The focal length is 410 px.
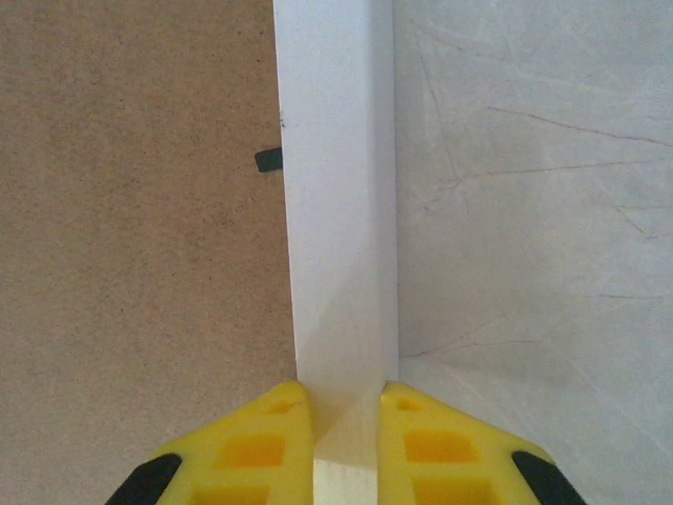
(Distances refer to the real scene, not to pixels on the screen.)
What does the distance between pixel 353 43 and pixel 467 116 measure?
31mm

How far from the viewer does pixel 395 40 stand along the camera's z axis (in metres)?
0.094

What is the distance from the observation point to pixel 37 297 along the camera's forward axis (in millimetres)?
146

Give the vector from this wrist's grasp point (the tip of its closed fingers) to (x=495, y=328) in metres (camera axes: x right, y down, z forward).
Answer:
(0.038, -0.017, 0.007)

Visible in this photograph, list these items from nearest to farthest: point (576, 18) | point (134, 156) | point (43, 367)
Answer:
point (576, 18) < point (134, 156) < point (43, 367)

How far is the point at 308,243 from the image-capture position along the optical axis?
0.088 metres

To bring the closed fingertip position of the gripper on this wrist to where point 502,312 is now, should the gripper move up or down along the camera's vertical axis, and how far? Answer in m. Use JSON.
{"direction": "up", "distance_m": 0.021}

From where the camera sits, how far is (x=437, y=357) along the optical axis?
0.346ft

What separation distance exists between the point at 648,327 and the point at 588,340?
12mm

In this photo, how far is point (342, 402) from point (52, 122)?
0.404 ft

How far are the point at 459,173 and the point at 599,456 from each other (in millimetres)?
76

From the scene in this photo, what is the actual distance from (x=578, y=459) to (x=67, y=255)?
6.36 inches

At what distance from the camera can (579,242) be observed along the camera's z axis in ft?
0.297

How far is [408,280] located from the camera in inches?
4.09

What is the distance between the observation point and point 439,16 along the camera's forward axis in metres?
0.090

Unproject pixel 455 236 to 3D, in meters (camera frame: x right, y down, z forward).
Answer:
(0.030, -0.004, 0.098)

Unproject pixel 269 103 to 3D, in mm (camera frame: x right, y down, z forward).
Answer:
(-16, -39, 106)

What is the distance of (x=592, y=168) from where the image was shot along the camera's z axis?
87mm

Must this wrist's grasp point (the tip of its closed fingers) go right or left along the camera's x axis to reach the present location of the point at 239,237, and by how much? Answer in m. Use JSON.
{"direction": "left", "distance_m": 0.027}

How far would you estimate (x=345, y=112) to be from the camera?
83mm

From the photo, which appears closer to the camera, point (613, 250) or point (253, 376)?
point (613, 250)

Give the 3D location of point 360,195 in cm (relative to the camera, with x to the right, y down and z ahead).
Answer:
(0.6, -1.2, 8.4)

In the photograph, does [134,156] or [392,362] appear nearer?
[392,362]

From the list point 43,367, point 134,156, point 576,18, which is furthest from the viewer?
point 43,367

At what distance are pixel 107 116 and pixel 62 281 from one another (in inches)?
2.35

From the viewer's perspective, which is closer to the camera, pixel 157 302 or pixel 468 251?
pixel 468 251

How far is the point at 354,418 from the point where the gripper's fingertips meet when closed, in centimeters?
0.5
